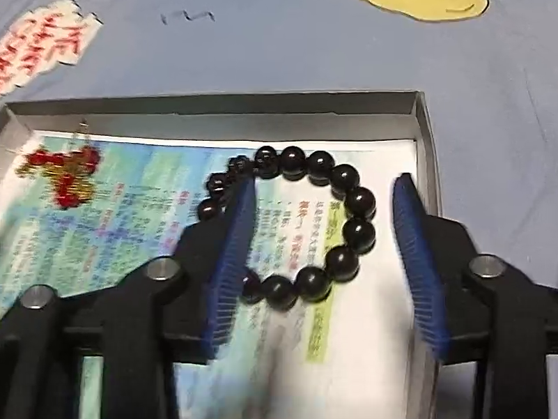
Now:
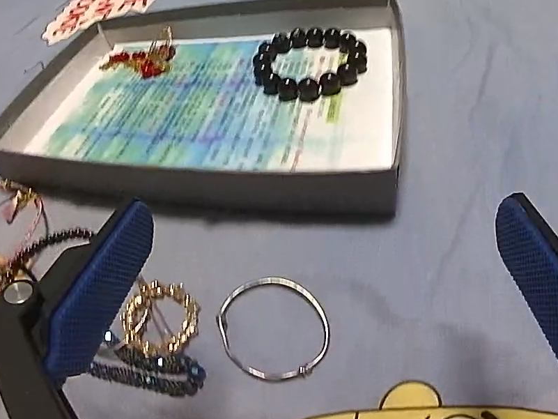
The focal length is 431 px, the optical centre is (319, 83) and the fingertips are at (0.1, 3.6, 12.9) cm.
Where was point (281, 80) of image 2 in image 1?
[237, 273]
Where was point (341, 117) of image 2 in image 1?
[329, 351]
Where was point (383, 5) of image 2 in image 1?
[404, 112]
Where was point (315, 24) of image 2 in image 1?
[293, 140]
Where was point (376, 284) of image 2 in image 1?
out of view
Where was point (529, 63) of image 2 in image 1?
out of view
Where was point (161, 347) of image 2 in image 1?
out of view
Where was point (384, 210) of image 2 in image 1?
out of view
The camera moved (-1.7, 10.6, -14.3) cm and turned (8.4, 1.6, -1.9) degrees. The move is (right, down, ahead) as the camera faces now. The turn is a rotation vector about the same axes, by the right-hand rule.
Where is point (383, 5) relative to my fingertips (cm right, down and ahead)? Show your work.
Same point in image 1: (404, 112)
Lens distortion: small
Corrected for the turn = (404, 112) rotated by (-8.4, -1.6, 1.9) degrees = (391, 179)
Shift in y = 179 - 5 = 174 px
Pixels from centre = 179 - 83 = 96 px
Depth = (focal length * move down - pixels from centre * move ahead) / shift = (431 * 10.6 - 96 * (-14.3)) / 174 = (4568.6 - (-1372.8)) / 174 = 5941.4 / 174 = 34.1 cm
Right of the camera = (x - centre x) * depth / focal length = (383 - 319) * 34.1 / 431 = 5.1 cm
Down from the camera = (y - centre y) * depth / focal length = (5 - 83) * 34.1 / 431 = -6.2 cm
From the fingertips = (right, down, depth) - fingertips = (5.1, -6.2, 34.1) - (0.1, 3.6, 12.9) = (5.0, -9.8, 21.2) cm
Is that point where the fingertips would close? no
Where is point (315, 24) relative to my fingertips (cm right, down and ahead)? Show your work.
Same point in image 1: (293, 140)
Lens distortion: small
Corrected for the turn = (293, 140) rotated by (-8.4, -1.6, 1.9) degrees = (277, 205)
Shift in y = 205 - 24 = 181 px
Pixels from centre = 205 - 83 = 122 px
Depth = (focal length * move down - pixels from centre * move ahead) / shift = (431 * 10.6 - 122 * (-14.3)) / 181 = (4568.6 - (-1744.6)) / 181 = 6313.2 / 181 = 34.9 cm
Right of the camera = (x - centre x) * depth / focal length = (315 - 319) * 34.9 / 431 = -0.3 cm
Down from the camera = (y - centre y) * depth / focal length = (24 - 83) * 34.9 / 431 = -4.8 cm
From the fingertips = (right, down, depth) - fingertips = (-0.3, -4.8, 34.9) - (0.1, 3.6, 12.9) = (-0.4, -8.4, 22.0) cm
Is that point where the fingertips would close? no
